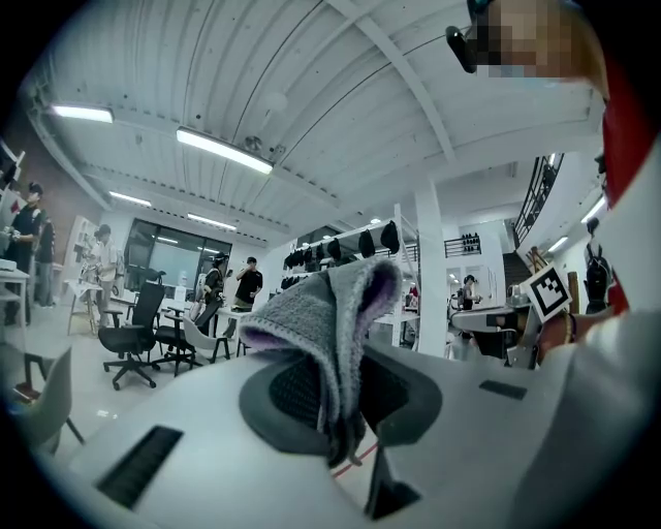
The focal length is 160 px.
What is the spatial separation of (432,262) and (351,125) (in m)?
1.703

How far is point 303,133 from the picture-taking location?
4.931 ft

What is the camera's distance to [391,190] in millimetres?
2106

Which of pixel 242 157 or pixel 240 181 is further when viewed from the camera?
pixel 240 181

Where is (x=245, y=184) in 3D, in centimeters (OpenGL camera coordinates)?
(-158.7, 140.8, -241.1)

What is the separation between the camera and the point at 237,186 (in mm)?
2454

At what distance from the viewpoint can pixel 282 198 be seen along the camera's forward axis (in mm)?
2872

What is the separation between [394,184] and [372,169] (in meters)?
0.390

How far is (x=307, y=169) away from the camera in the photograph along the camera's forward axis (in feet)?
6.885

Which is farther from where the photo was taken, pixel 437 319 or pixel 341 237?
pixel 341 237

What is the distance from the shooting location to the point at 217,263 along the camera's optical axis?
7.538ft

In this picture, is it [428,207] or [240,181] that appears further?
[240,181]

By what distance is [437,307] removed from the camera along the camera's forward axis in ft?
4.283

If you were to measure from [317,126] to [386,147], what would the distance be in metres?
0.855

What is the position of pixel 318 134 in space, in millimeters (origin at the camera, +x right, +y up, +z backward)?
(-175, 1499, -1519)

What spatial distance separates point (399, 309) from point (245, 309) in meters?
2.216

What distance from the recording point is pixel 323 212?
3251 mm

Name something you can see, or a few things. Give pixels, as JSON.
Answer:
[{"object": "cloth", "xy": [328, 320]}]
